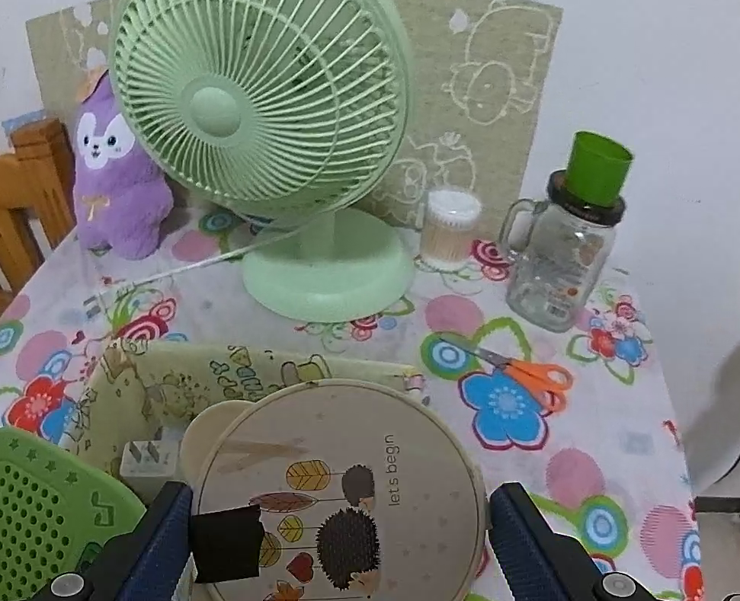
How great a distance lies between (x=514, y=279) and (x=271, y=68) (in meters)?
0.300

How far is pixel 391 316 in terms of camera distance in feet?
1.427

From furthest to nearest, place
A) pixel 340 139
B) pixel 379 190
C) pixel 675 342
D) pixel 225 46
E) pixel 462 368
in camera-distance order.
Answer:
pixel 675 342, pixel 379 190, pixel 462 368, pixel 340 139, pixel 225 46

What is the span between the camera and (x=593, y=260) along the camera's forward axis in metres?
0.373

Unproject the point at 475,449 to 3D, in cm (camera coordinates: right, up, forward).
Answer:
(8.1, -11.0, 33.6)

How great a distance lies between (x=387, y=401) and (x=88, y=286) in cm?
45.6

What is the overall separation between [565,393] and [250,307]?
0.299m

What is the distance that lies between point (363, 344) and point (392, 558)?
0.310m

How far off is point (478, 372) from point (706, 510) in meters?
1.183

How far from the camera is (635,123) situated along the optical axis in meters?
0.424

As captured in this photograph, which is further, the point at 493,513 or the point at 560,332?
the point at 560,332

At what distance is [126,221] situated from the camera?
45.1cm

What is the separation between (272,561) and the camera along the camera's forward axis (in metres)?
0.096

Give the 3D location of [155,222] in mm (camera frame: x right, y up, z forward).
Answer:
(-233, 92, 475)

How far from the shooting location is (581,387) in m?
0.388

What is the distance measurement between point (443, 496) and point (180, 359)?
21.0 centimetres

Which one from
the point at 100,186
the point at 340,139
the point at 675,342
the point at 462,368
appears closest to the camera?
the point at 340,139

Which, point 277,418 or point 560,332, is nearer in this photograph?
point 277,418

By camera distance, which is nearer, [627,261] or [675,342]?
[627,261]

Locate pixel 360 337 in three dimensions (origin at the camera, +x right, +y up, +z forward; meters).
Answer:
(-0.008, -0.032, 0.414)

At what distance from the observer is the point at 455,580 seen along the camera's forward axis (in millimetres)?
96

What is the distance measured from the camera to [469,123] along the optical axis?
464mm

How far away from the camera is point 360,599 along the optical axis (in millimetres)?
92
